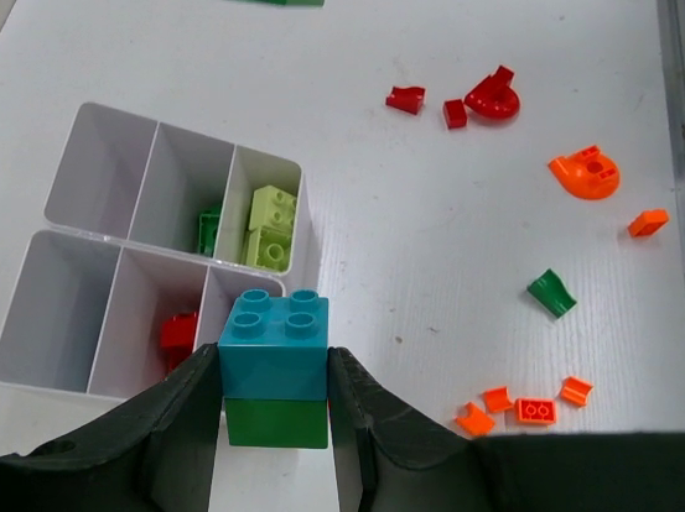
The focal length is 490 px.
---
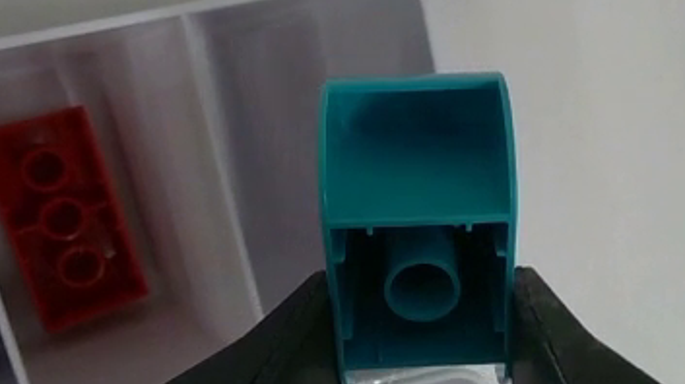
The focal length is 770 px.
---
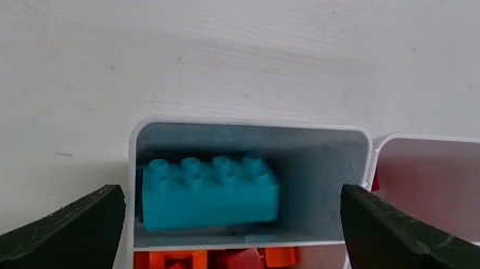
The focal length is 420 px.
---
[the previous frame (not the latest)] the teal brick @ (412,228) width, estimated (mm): 31
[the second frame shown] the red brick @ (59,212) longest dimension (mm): 64
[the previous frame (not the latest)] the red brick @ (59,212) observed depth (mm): 232
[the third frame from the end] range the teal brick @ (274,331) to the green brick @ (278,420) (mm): 28
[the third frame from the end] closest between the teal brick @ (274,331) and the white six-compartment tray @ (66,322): teal brick
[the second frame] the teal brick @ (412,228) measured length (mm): 53
